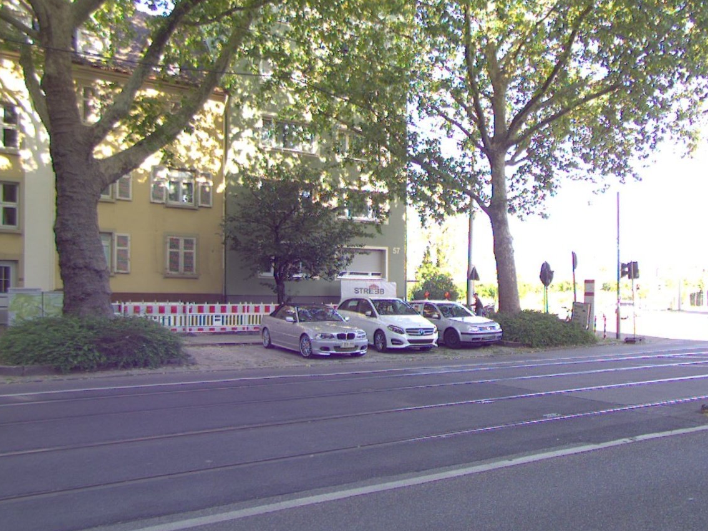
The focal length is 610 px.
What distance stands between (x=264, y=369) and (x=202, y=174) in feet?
58.5

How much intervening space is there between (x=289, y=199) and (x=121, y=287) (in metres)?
8.07

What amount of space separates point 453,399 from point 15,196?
2174cm

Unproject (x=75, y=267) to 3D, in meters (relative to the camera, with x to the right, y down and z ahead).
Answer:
(-6.34, 0.06, 14.26)

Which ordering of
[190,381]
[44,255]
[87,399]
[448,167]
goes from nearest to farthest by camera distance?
1. [87,399]
2. [190,381]
3. [448,167]
4. [44,255]

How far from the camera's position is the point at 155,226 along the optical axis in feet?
88.1

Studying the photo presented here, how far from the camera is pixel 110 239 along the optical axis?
2587 cm

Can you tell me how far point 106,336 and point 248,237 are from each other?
14.0 metres

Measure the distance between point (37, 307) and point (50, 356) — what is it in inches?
166

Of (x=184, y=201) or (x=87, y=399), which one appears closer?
(x=87, y=399)

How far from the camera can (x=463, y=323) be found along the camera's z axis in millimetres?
18637

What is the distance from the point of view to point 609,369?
1167 cm

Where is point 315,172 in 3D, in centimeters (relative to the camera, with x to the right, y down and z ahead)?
(-183, -436, 3043)

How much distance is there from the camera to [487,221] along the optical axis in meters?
23.0

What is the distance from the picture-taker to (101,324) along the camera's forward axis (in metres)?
13.8

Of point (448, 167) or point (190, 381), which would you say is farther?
point (448, 167)

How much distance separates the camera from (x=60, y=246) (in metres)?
14.2

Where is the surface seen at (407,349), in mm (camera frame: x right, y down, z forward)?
(1499, 2288, 17187)

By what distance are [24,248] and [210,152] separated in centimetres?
856

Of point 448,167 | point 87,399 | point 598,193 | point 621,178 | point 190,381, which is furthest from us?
point 598,193

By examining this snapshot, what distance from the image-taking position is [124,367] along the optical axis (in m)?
12.8

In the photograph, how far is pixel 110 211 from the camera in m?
26.0

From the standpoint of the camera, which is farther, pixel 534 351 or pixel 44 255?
pixel 44 255
